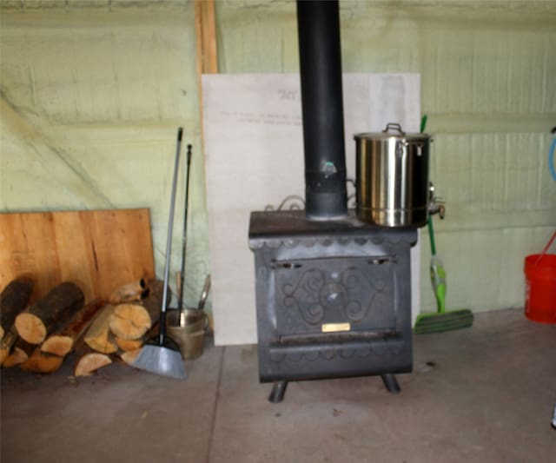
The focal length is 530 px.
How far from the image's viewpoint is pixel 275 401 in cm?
237

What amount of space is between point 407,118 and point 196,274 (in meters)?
1.45

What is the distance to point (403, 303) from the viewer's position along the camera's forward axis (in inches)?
89.6

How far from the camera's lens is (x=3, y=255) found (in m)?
2.87

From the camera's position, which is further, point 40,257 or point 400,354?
point 40,257

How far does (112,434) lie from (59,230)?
1.20m

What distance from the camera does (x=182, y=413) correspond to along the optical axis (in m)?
2.29

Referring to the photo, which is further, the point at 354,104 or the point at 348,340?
the point at 354,104

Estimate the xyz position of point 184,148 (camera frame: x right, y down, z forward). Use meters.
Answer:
(-0.51, -0.45, 2.89)

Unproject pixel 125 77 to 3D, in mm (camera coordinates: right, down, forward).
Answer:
(-800, -807, 2795)

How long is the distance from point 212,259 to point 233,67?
40.5 inches

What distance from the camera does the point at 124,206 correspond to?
9.57ft

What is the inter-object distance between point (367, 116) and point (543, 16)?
3.90 feet

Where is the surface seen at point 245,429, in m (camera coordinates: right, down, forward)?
(-0.13, 0.81, 2.17)

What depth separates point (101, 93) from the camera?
2801mm

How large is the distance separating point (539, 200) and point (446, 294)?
2.65 ft

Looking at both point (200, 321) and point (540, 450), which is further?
point (200, 321)

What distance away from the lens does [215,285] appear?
2.89 m

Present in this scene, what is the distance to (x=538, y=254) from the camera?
3242mm

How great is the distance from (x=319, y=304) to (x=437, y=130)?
139 centimetres

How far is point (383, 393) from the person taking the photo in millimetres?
2408
